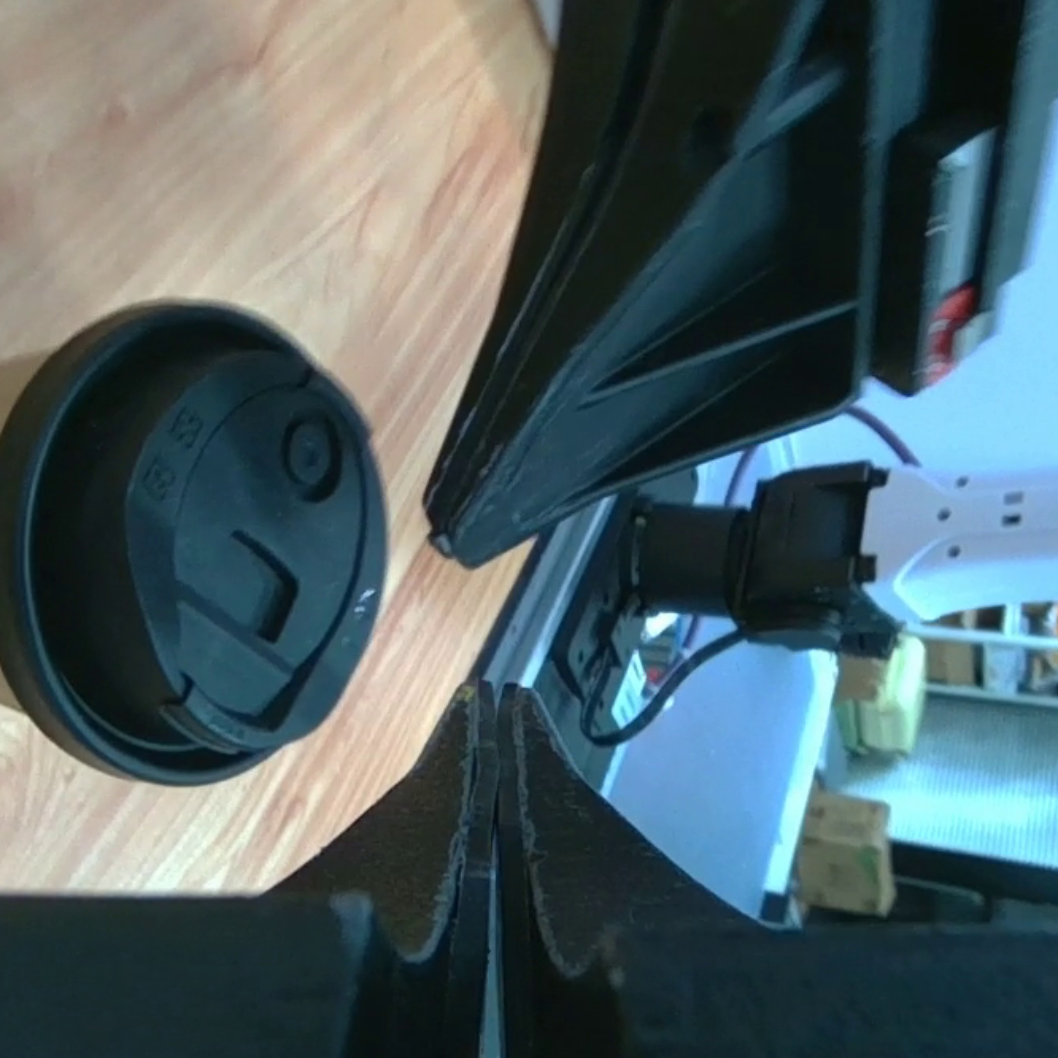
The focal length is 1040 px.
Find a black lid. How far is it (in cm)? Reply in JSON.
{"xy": [180, 510], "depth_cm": 16.7}
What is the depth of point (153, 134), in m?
0.28
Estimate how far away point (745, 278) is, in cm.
17.3
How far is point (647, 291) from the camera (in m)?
0.16
